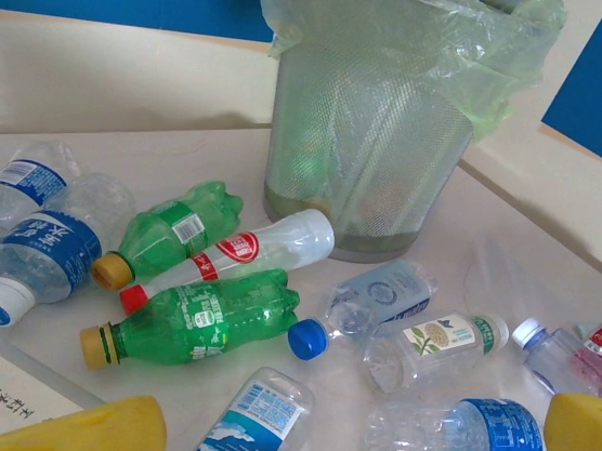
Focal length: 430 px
Q: Would a leftward sideways sweep of the gripper, in the camera's view, be the direction that could clip the crushed green bottle at (x=196, y=321)?
A: Yes
Q: To swap the places of the light-blue-labelled bottle at (x=395, y=291) and the crushed green bottle at (x=196, y=321), which way in the image must the crushed green bottle at (x=196, y=321) move, left or right?
A: Right
